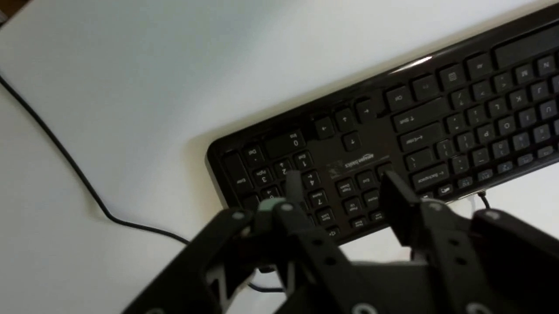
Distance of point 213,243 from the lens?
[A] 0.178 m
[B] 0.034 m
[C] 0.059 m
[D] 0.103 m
D
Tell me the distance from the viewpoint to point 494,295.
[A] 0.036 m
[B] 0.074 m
B
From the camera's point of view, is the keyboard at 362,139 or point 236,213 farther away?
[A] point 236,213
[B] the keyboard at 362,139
B
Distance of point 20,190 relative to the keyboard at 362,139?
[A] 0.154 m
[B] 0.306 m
B
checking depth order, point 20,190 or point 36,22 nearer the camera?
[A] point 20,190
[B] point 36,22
B
